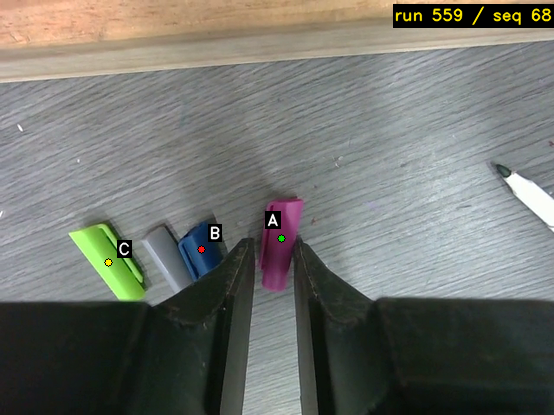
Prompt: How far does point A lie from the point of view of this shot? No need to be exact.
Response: about 142mm

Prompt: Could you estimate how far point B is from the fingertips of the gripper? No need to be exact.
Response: about 31mm

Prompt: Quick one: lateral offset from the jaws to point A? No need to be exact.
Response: right: 4mm

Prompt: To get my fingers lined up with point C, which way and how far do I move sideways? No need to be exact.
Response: left: 72mm

